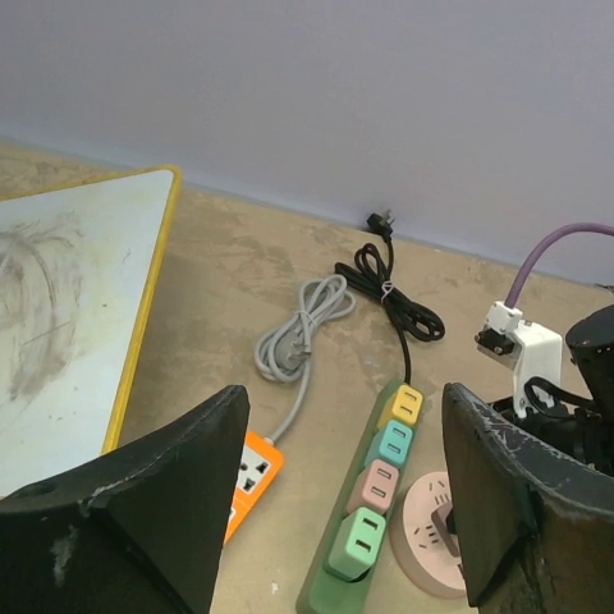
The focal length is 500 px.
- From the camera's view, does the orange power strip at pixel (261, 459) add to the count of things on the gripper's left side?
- yes
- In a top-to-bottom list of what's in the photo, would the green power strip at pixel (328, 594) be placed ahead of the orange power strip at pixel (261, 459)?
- no
